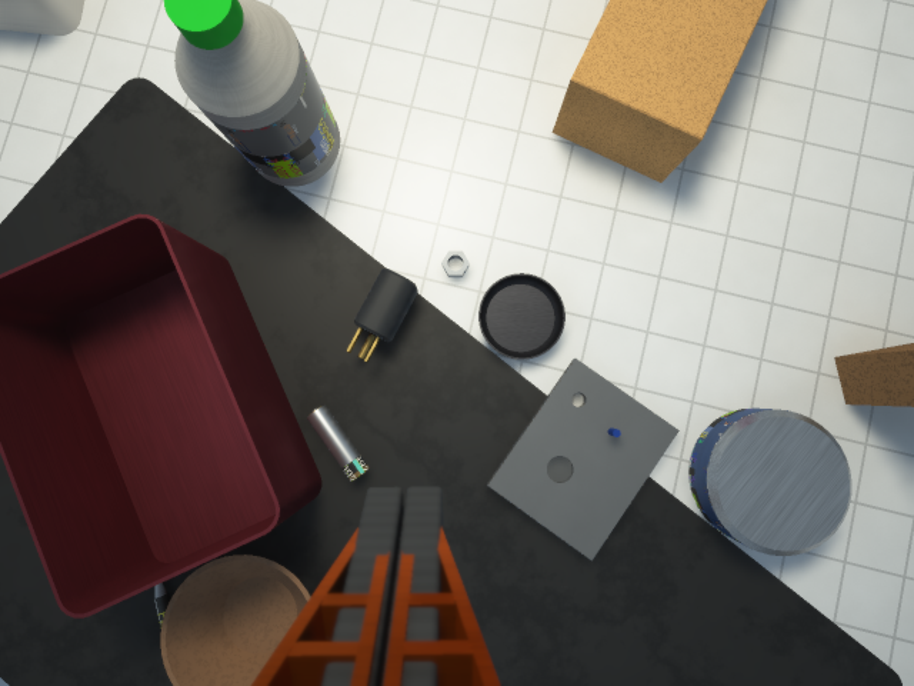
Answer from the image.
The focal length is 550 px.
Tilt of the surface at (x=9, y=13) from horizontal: 90 deg
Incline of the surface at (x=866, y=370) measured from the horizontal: 90 deg
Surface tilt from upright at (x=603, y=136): 0 deg
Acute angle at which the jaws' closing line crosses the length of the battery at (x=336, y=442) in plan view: 55 deg
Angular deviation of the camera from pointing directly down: 5 deg
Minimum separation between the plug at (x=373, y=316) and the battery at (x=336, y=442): 38 mm
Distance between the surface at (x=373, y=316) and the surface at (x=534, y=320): 106 mm
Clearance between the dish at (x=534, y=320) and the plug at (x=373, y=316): 41 mm
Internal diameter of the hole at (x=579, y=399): 10 mm
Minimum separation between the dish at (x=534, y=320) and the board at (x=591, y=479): 16 mm
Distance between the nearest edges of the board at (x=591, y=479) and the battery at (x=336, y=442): 76 mm
